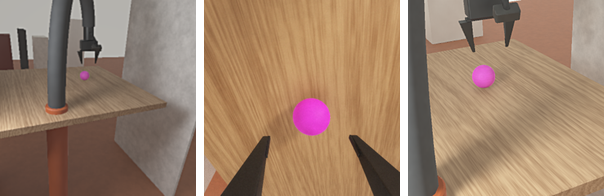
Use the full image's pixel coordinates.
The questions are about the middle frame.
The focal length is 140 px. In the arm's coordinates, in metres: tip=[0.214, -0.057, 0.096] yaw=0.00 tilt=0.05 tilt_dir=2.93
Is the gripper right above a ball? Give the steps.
Ball: at (311, 117)
Going straight down, the gripper lands at: (303, 85)
Offset right in the picture ≈ 0.009 m
Offset up in the picture ≈ -0.023 m
Picture right, in the arm's axes = (cos(yaw), sin(yaw)) = (cos(0.00), sin(0.00)) = (1.000, 0.000)
Picture up, in the arm's axes = (-sin(yaw), cos(yaw)) = (0.000, 1.000)
Move = offset right · picture right + offset up · picture up = 0.009 · (1.000, 0.000) + (-0.023) · (0.000, 1.000) = (0.009, -0.023) m
New position = tip + move = (0.214, -0.057) + (0.009, -0.023) = (0.223, -0.080) m
Length of the move = √(0.009² + (-0.023)²) = 0.025 m
Lined up (within 0.02 m)? 0.025 ≥ 0.02, so no
